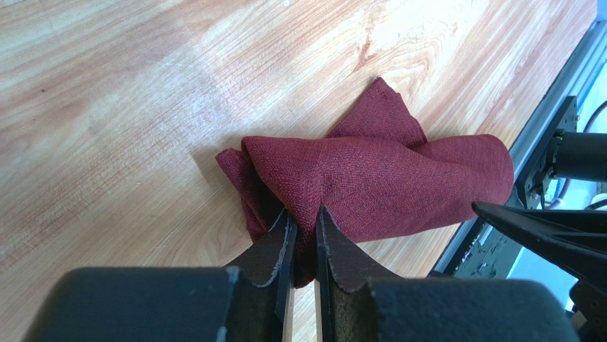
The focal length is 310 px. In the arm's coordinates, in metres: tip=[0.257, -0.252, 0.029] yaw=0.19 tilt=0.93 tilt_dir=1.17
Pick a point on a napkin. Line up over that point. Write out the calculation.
Napkin: at (384, 178)
Going straight down, the gripper lands at: (280, 203)
Error right in the picture ≈ 0.047 m
Error up in the picture ≈ 0.013 m
Picture right, in the arm's axes = (cos(yaw), sin(yaw)) = (cos(0.19), sin(0.19)) = (0.982, 0.189)
Picture up, in the arm's axes = (-sin(yaw), cos(yaw)) = (-0.189, 0.982)
Move = error right × picture right + error up × picture up = 0.047 × (0.982, 0.189) + 0.013 × (-0.189, 0.982) = (0.044, 0.022) m
Target = tip + move = (0.257, -0.252) + (0.044, 0.022) = (0.301, -0.230) m
Distance to move = √(0.044² + 0.022²) = 0.049 m
Lined up already (within 0.02 m)? 0.049 ≥ 0.02, so no
